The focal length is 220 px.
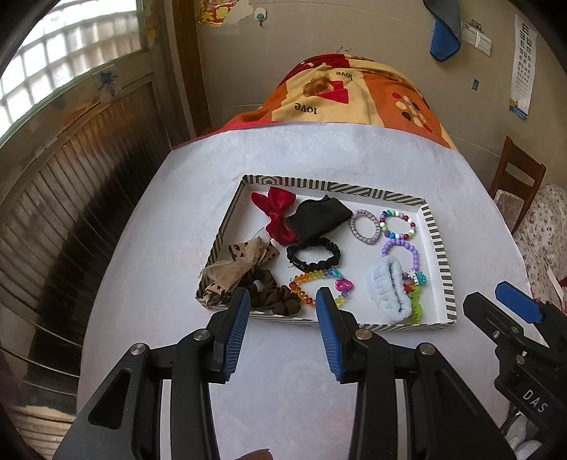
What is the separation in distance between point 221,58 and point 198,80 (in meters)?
0.114

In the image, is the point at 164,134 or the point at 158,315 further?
the point at 164,134

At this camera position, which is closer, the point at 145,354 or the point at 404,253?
the point at 145,354

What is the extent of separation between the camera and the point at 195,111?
638 millimetres

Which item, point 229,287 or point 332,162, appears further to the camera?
point 332,162

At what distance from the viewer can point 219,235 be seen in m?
0.286

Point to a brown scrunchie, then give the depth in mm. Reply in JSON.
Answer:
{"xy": [273, 291], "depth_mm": 245}

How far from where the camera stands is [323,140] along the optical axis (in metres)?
0.410

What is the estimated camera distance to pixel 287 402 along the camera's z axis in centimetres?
18.8

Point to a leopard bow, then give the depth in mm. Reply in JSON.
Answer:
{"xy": [237, 264], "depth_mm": 241}

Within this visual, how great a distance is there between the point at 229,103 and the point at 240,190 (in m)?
0.553

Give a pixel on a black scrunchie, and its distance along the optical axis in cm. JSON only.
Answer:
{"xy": [314, 255], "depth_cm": 30.2}

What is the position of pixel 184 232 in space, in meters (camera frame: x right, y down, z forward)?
(-0.160, -0.008, 0.327)

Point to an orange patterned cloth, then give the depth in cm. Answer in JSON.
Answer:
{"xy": [354, 95], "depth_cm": 44.4}

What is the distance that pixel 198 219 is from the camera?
344 millimetres

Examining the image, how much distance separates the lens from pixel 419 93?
0.499 metres

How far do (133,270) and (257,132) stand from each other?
1.168 feet

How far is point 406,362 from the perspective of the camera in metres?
0.062

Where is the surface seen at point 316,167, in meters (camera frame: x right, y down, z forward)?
(0.063, -0.132, 0.393)

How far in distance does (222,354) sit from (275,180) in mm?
323

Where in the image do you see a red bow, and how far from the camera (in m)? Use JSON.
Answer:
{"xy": [274, 209], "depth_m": 0.327}

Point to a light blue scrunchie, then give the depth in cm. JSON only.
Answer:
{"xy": [389, 288], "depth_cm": 22.2}

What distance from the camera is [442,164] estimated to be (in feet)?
1.310
